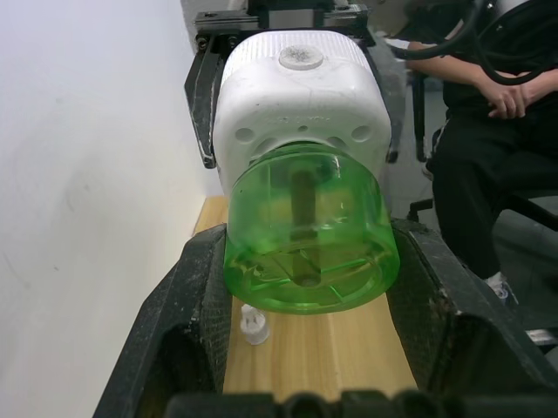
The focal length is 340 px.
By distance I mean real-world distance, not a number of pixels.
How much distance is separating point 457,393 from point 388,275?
2.7 cm

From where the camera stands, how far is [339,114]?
0.093 m

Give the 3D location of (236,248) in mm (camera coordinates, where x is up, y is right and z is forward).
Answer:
(-10, -10, 78)

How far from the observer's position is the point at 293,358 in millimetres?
329

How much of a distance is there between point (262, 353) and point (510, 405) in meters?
0.317

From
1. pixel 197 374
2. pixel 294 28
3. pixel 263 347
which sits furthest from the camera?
pixel 263 347

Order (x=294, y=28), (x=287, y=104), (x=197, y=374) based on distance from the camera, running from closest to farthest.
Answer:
(x=197, y=374), (x=287, y=104), (x=294, y=28)

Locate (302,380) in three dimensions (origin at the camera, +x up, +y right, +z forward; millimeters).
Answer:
(-157, 21, 308)

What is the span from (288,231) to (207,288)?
21 mm

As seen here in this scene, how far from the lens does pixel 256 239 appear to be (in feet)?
0.250

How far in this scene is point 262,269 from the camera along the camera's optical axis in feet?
0.262

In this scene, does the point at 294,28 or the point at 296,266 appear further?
the point at 294,28

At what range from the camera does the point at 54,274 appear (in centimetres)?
30.3

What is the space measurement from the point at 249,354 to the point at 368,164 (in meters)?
0.292

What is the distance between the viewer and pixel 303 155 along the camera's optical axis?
0.281 ft

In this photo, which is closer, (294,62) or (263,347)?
(294,62)

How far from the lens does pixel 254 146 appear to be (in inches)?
3.87

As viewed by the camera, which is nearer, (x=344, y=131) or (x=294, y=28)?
(x=344, y=131)

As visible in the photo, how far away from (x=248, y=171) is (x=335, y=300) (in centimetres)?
4.1

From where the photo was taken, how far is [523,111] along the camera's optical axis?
886 mm

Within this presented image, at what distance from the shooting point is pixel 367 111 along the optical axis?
0.306 feet

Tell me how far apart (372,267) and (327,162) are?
27 millimetres

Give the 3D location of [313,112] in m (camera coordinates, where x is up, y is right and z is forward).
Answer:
(0.025, 0.009, 0.093)
